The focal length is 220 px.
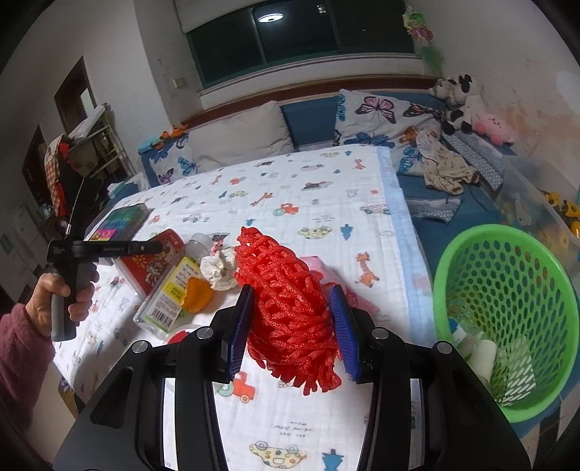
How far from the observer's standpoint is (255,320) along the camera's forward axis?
0.11 m

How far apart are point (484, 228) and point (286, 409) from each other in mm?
331

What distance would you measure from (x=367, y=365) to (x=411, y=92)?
57.50 inches

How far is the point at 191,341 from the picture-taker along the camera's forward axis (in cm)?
6.9

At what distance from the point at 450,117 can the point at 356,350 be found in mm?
1355

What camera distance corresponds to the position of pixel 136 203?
0.67m

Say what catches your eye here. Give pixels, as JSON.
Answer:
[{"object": "green basket", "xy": [489, 232]}, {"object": "red foam net", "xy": [286, 308]}]

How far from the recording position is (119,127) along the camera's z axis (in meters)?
1.39

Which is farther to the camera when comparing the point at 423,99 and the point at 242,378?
the point at 423,99

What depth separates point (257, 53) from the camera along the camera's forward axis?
5.032ft

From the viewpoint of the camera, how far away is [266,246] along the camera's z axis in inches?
5.46

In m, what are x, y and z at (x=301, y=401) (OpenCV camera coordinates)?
(0.008, 0.152, 0.160)

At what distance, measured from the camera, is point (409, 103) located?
928 mm

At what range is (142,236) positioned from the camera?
0.47m

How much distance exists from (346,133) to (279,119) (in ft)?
1.24

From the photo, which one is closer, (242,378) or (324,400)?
(324,400)

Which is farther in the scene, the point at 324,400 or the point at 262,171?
the point at 262,171

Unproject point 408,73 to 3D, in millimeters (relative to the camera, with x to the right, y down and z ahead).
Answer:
(991, -1363, 1336)
